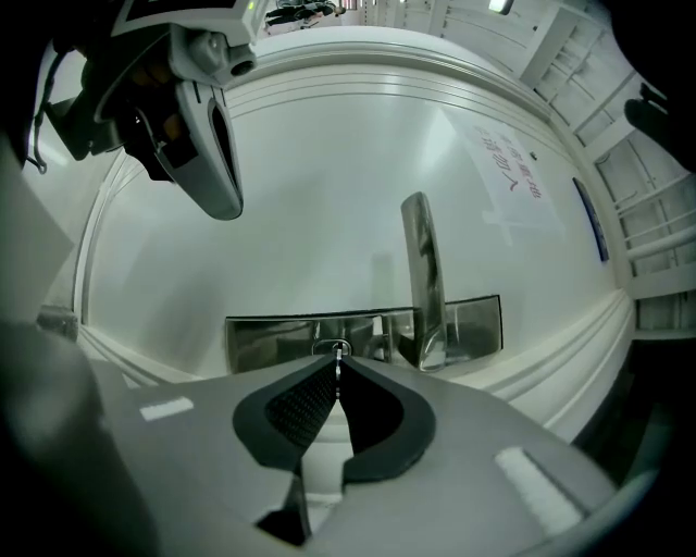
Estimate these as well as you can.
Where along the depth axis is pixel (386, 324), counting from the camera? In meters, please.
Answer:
Its depth is about 0.152 m.
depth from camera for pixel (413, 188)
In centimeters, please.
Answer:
19.0 cm, roughly.
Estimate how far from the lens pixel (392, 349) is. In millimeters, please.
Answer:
The depth is 144 mm.
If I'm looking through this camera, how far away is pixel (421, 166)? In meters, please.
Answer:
It's about 0.197 m away.
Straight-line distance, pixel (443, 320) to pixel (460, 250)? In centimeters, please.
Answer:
Roughly 12.1 cm in a straight line.
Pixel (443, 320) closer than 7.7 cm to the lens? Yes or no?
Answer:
no
